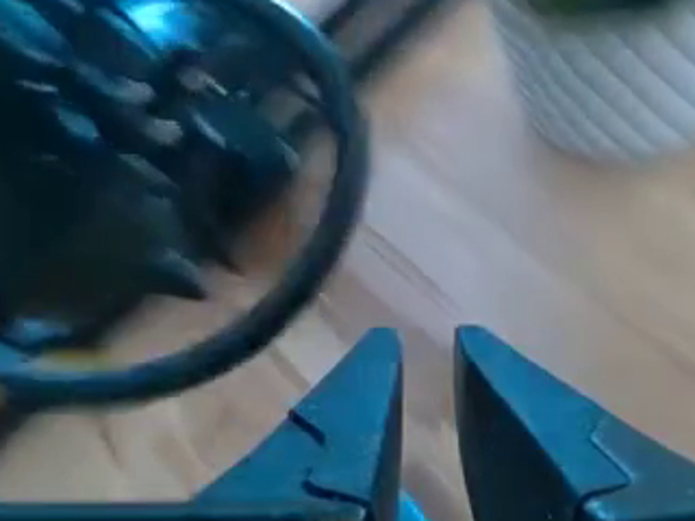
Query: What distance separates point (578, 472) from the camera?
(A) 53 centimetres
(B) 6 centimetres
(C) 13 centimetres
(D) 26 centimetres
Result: (B)
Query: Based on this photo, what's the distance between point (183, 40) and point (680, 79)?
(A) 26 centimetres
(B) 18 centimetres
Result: (A)
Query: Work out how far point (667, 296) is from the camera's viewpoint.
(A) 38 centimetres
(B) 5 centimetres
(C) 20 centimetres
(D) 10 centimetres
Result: (A)
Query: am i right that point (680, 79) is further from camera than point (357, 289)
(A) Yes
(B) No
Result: (B)
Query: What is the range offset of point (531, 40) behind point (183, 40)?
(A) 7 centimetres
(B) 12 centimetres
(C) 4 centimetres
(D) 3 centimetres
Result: (B)
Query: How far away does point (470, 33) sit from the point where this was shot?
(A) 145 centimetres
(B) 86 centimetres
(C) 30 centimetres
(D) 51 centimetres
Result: (D)
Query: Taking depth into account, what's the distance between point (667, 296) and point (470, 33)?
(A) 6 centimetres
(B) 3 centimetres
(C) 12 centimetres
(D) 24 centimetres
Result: (D)
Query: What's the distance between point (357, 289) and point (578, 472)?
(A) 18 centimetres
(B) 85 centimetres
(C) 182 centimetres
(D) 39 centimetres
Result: (D)
